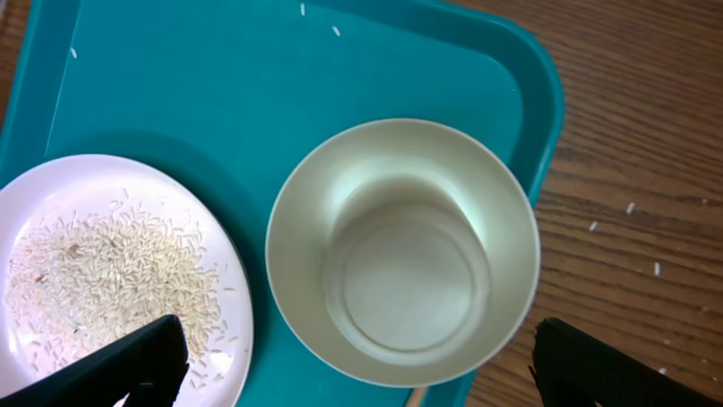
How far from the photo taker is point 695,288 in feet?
0.638

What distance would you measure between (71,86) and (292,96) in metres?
0.143

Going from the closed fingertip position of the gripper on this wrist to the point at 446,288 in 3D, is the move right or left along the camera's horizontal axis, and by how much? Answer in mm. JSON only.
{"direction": "right", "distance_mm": 29}

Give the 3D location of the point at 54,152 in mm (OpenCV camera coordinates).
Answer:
(-194, -32, 231)

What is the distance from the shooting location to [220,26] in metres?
0.217

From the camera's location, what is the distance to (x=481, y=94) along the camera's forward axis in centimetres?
19.9

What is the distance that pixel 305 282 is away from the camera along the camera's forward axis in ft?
0.577

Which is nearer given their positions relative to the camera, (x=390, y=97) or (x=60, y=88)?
(x=390, y=97)

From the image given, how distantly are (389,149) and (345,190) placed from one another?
0.029 meters

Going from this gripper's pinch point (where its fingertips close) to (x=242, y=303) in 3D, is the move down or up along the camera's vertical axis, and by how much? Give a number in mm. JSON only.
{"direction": "down", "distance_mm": 24}

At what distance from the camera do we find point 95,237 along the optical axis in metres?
0.222

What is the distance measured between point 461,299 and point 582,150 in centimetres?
13.2

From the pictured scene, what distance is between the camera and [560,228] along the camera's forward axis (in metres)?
0.201

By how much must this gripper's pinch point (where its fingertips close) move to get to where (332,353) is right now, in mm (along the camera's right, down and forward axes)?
(-11, 33, 70)

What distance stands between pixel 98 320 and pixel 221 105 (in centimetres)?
14.9

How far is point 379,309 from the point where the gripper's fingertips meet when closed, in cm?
3.0

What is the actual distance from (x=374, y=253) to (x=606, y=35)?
18.1cm

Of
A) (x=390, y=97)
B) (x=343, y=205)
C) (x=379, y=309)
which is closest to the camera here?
(x=379, y=309)

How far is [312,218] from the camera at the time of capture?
177 millimetres

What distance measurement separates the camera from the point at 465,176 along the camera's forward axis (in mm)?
166

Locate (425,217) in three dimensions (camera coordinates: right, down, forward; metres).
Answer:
(0.022, 0.005, 0.120)

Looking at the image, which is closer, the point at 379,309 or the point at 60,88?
the point at 379,309

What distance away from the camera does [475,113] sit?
0.655 feet

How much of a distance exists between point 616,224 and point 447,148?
0.368 ft

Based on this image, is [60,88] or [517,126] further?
[60,88]

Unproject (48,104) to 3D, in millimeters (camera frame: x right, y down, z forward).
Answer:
(-194, -61, 227)

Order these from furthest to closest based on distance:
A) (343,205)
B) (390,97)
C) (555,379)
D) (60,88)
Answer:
(60,88)
(390,97)
(343,205)
(555,379)
